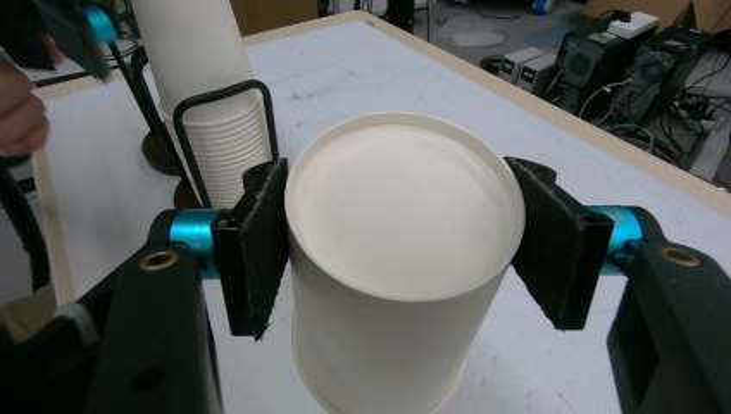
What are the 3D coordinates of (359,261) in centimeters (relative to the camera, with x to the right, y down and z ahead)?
(-0.1, 1.3, 8.7)

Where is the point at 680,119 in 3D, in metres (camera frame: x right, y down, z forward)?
(1.387, -0.381, 1.637)

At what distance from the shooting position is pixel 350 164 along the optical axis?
0.335 ft

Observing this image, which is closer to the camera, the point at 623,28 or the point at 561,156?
the point at 561,156

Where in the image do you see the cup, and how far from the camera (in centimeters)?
(400, 259), 8.7 centimeters

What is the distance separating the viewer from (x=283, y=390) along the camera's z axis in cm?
23.8

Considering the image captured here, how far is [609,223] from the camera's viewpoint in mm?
72

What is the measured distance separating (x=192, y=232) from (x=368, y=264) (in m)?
0.040

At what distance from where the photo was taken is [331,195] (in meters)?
0.097

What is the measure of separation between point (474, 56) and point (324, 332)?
7.633 ft

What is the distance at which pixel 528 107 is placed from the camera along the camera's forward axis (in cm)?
48.2

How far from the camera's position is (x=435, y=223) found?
0.303 feet

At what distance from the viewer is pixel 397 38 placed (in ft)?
2.155

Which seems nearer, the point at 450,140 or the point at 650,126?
the point at 450,140

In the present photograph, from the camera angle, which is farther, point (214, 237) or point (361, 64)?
point (361, 64)

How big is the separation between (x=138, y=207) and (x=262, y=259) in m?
0.322

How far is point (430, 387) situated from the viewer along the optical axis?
4.37 inches
